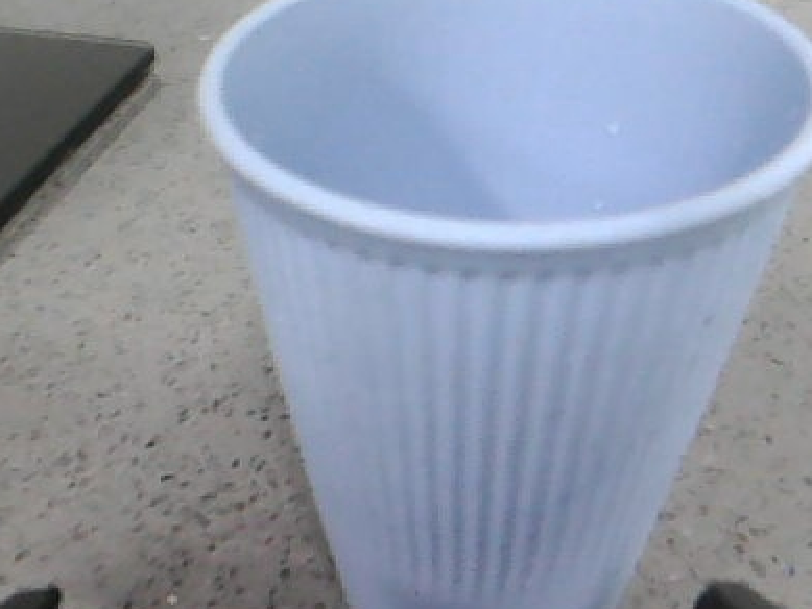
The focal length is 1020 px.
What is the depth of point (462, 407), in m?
0.130
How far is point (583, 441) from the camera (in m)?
0.136
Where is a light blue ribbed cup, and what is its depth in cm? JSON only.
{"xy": [518, 165], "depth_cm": 18.6}
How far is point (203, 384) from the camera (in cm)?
25.2
